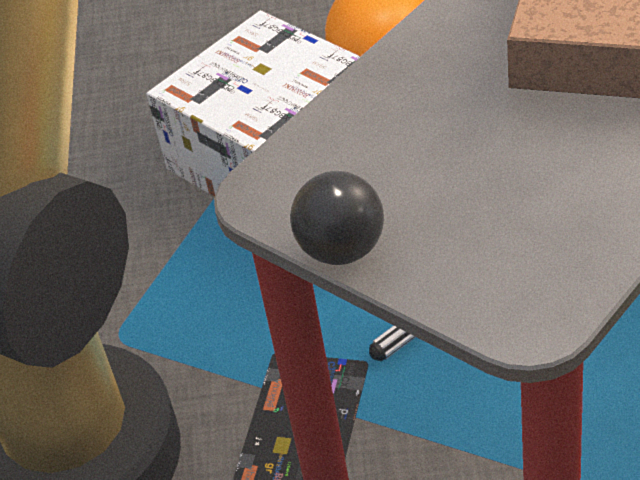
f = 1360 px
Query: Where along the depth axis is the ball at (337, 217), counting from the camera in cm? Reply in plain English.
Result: Somewhere near 43.0 centimeters.
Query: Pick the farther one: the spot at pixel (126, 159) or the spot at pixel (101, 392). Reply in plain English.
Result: The spot at pixel (126, 159), I'd say.
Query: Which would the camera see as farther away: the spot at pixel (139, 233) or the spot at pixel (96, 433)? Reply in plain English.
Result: The spot at pixel (139, 233), it's more distant.
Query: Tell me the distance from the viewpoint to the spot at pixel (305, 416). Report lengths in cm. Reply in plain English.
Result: It's about 56.6 centimeters away.
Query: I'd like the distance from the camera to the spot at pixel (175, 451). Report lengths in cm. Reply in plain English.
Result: It's about 69.1 centimeters away.
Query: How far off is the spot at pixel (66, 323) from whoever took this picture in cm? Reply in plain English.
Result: The depth is 58.5 centimeters.
